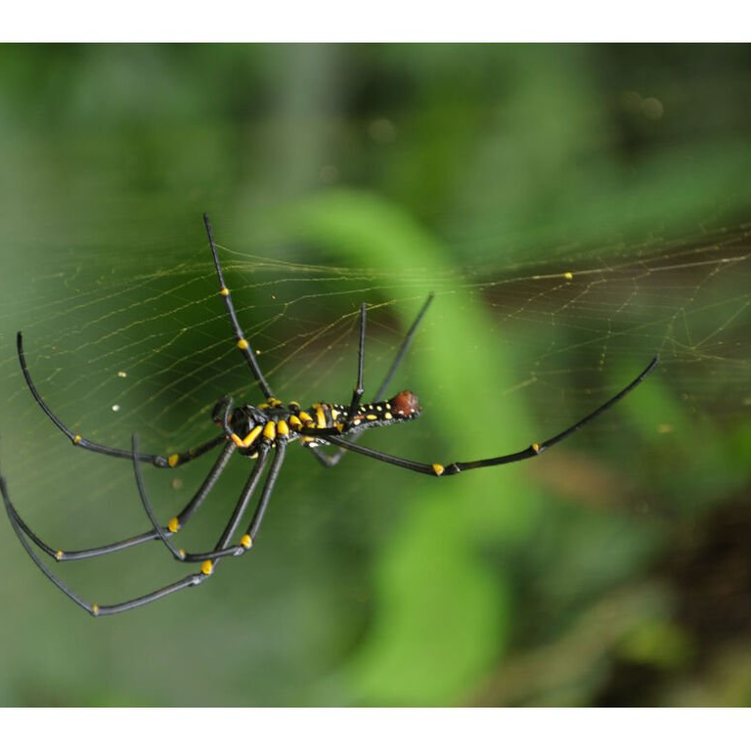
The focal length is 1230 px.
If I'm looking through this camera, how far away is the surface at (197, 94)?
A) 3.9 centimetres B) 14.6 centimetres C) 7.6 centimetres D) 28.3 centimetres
D
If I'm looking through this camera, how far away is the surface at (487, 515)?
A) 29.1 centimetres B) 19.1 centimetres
A
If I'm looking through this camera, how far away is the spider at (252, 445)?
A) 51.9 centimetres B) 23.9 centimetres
B
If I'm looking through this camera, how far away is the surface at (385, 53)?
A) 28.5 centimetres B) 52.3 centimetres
A
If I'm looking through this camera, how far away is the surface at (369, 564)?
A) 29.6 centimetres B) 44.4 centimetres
A
